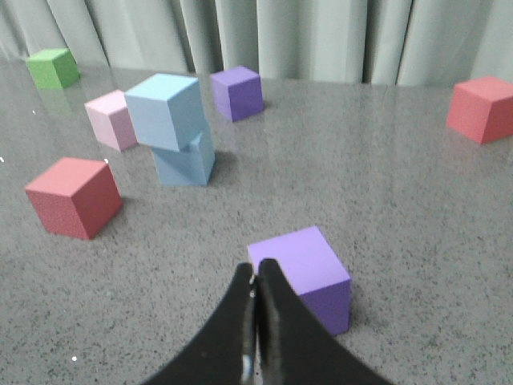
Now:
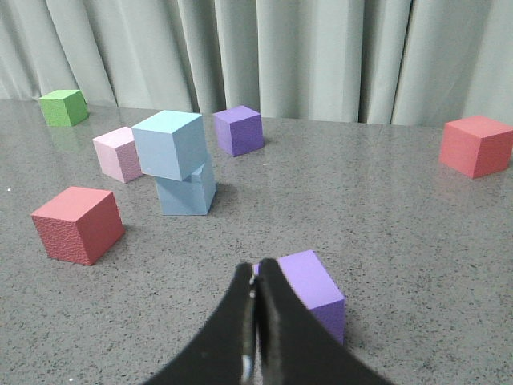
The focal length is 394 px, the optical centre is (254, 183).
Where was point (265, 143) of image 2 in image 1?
[265, 106]
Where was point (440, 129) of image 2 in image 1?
[448, 91]
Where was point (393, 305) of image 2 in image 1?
[398, 280]
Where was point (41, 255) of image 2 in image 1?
[38, 229]
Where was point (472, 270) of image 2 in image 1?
[479, 243]
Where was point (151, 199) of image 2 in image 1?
[149, 168]
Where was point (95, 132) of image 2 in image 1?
[87, 96]
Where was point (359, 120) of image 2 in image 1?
[363, 81]
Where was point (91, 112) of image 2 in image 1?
[82, 73]
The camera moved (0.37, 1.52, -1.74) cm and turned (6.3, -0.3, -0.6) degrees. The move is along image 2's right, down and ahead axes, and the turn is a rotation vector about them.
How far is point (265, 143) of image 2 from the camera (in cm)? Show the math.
Match in image 1: (265, 106)
Lens distortion: small
Corrected for the turn = (265, 106) rotated by (-6.3, 0.3, 0.6) degrees = (267, 150)
Shift in y = 150 - 143 = 7 px, too small to triangulate
Estimated depth ≈ 68.7 cm
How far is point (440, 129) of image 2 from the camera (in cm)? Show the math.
Match in image 1: (448, 91)
Lens distortion: small
Corrected for the turn = (448, 91) rotated by (-6.3, 0.3, 0.6) degrees = (448, 138)
Shift in y = 138 - 129 = 9 px, too small to triangulate
Estimated depth ≈ 68.1 cm
